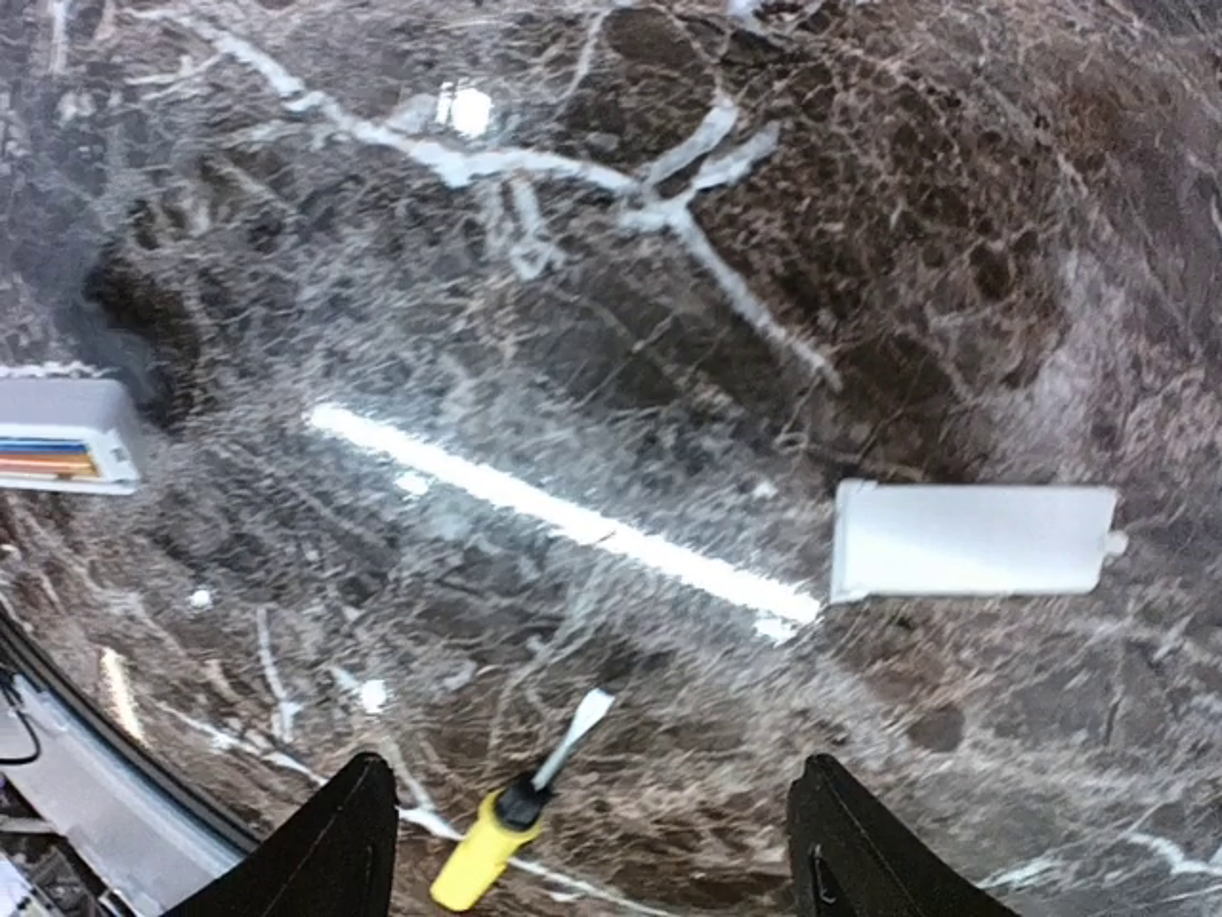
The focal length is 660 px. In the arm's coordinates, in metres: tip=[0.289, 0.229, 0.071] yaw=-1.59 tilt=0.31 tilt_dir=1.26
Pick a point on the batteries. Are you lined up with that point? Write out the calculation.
Batteries: at (48, 459)
Spot straight below the gripper: (672, 600)
Gap right in the image ≈ -0.179 m
Gap up in the image ≈ 0.030 m
Image right, in the arm's axes = (cos(yaw), sin(yaw)) = (cos(-1.59), sin(-1.59)) = (-0.019, -1.000)
Image up, in the arm's axes = (-sin(yaw), cos(yaw)) = (1.000, -0.019)
Move = gap right × image right + gap up × image up = -0.179 × (-0.019, -1.000) + 0.030 × (1.000, -0.019) = (0.033, 0.178) m
Goal = tip + move = (0.289, 0.229) + (0.033, 0.178) = (0.322, 0.407) m
Distance to move = √(0.033² + 0.178²) = 0.181 m
Lined up (within 0.02 m)? 0.181 ≥ 0.02, so no
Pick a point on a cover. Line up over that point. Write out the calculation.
Cover: at (970, 541)
Spot straight below the gripper: (672, 600)
Gap right in the image ≈ 0.064 m
Gap up in the image ≈ 0.023 m
Image right, in the arm's axes = (cos(yaw), sin(yaw)) = (cos(-1.59), sin(-1.59)) = (-0.019, -1.000)
Image up, in the arm's axes = (-sin(yaw), cos(yaw)) = (1.000, -0.019)
Move = gap right × image right + gap up × image up = 0.064 × (-0.019, -1.000) + 0.023 × (1.000, -0.019) = (0.022, -0.064) m
Goal = tip + move = (0.289, 0.229) + (0.022, -0.064) = (0.311, 0.165) m
Distance to move = √(0.022² + (-0.064)²) = 0.068 m
Lined up before moving (within 0.02 m)? 0.068 ≥ 0.02, so no
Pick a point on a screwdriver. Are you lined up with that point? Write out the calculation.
Screwdriver: at (501, 812)
Spot straight below the gripper: (672, 600)
Gap right in the image ≈ -0.045 m
Gap up in the image ≈ -0.078 m
Image right, in the arm's axes = (cos(yaw), sin(yaw)) = (cos(-1.59), sin(-1.59)) = (-0.019, -1.000)
Image up, in the arm's axes = (-sin(yaw), cos(yaw)) = (1.000, -0.019)
Move = gap right × image right + gap up × image up = -0.045 × (-0.019, -1.000) + (-0.078) × (1.000, -0.019) = (-0.077, 0.046) m
Goal = tip + move = (0.289, 0.229) + (-0.077, 0.046) = (0.212, 0.275) m
Distance to move = √((-0.077)² + 0.046²) = 0.090 m
Lined up (within 0.02 m)? 0.090 ≥ 0.02, so no
